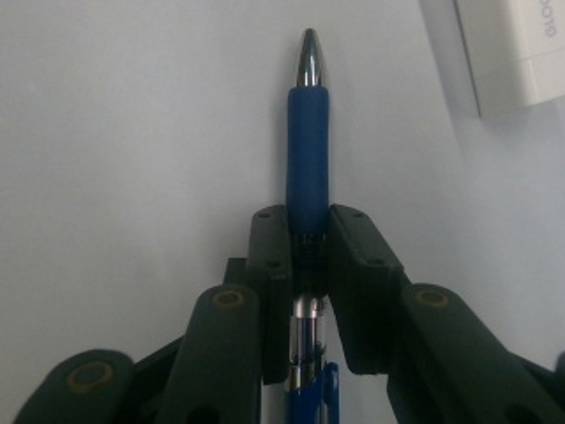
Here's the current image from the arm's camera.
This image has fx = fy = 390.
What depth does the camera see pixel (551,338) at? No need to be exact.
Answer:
Roughly 12 cm.
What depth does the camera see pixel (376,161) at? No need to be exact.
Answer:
Roughly 11 cm.
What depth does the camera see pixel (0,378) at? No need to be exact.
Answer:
Roughly 10 cm.
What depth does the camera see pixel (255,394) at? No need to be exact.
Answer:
Roughly 5 cm.
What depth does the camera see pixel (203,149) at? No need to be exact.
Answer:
Roughly 11 cm.
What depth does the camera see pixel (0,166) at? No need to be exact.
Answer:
Roughly 10 cm.
